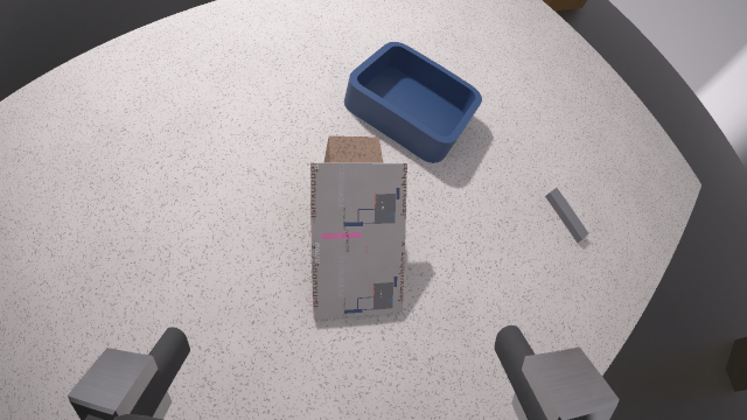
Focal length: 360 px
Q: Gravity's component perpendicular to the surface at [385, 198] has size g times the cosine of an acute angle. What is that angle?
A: 33 deg.
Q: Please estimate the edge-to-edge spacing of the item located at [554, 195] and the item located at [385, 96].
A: 12.1 centimeters.
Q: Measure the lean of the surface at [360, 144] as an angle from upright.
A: 90 deg.
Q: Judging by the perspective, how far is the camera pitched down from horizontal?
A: 62 deg.
